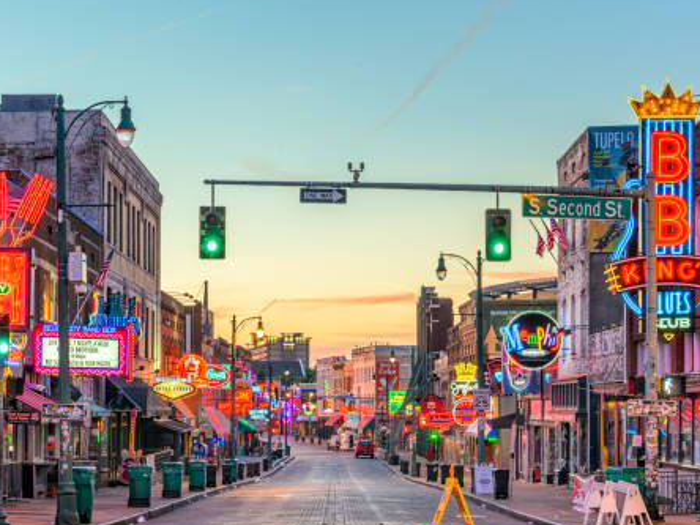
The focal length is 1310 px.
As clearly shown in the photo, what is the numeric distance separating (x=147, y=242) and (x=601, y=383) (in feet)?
97.5

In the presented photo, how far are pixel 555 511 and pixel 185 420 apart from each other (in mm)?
43004

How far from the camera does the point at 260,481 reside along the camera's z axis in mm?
67301

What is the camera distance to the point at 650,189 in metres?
27.0

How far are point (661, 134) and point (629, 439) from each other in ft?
45.8

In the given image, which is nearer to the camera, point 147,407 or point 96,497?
point 96,497

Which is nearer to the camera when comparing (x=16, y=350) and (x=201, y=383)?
(x=16, y=350)

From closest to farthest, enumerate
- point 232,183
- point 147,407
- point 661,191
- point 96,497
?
1. point 232,183
2. point 661,191
3. point 96,497
4. point 147,407

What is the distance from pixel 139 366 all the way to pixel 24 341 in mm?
22423

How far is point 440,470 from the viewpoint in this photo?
6570 cm

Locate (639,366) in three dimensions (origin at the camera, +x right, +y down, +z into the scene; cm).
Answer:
(974, 351, 4445)

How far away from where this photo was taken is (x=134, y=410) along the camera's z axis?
5772cm

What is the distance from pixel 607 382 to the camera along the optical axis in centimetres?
4691

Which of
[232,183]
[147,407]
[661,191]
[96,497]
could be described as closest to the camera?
[232,183]

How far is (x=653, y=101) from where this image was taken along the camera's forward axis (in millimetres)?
35489

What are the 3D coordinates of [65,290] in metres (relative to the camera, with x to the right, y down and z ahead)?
(-6.16, 0.61, 28.34)

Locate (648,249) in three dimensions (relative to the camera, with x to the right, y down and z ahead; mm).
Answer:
(6107, -258, 26982)

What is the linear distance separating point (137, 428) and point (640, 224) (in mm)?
33581

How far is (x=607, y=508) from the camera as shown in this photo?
1039 inches

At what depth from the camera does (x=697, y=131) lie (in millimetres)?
38020

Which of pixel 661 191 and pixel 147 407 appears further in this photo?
pixel 147 407

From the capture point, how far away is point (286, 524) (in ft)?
95.3

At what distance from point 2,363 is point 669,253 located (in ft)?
57.9
